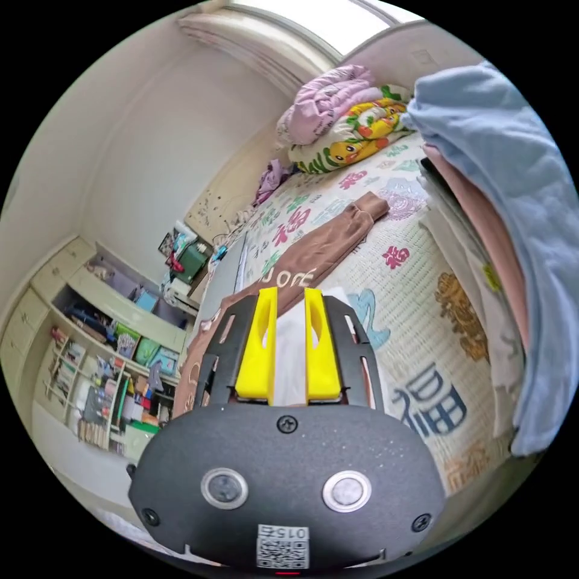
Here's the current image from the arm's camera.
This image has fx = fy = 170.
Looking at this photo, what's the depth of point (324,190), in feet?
2.0 feet
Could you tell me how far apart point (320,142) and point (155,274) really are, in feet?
8.6 feet
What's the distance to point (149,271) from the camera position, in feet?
6.6 feet
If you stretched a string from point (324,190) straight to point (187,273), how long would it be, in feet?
6.1 feet
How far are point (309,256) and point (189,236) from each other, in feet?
6.2 feet
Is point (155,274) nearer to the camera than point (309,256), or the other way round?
Point (309,256)
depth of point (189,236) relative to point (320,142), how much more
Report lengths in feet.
3.7 feet
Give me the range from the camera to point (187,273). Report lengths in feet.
6.0 feet
